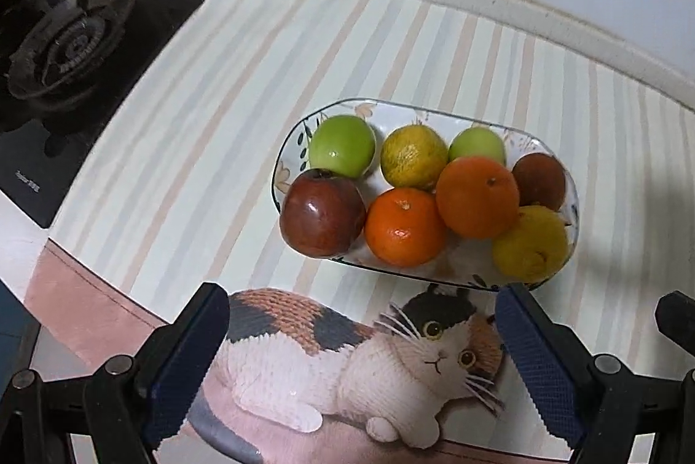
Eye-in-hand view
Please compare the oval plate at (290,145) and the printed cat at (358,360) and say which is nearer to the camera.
printed cat
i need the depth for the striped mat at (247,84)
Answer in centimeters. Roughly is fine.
40
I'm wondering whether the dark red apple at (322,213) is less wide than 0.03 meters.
no
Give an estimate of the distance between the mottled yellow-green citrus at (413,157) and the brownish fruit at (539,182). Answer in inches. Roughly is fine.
4
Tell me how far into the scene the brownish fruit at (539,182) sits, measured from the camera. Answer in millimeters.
287
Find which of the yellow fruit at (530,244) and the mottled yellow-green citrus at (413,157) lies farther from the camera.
mottled yellow-green citrus
